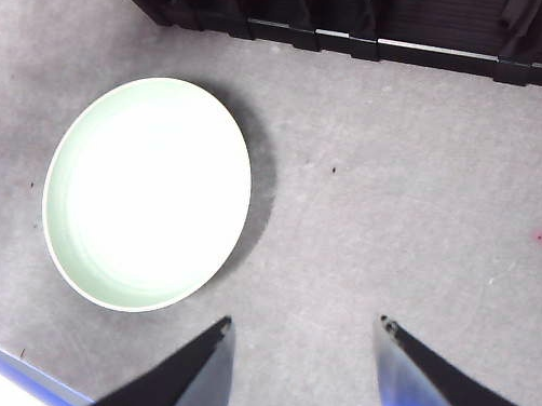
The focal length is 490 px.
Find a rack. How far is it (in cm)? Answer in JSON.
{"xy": [411, 21], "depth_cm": 38.3}
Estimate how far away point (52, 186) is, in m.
0.437
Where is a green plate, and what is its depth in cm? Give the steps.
Location: (147, 193)
Opposite edges: (64, 277), (229, 112)
Span in pixels = √((229 - 64)² + (277 - 112)²) = 233 px
True span ≈ 20.0 cm
Distance from the camera = focal length · true span / span in pixels = 490 · 20.0 / 233 = 42.1 cm
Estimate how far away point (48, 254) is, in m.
0.460
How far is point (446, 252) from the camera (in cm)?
35.8
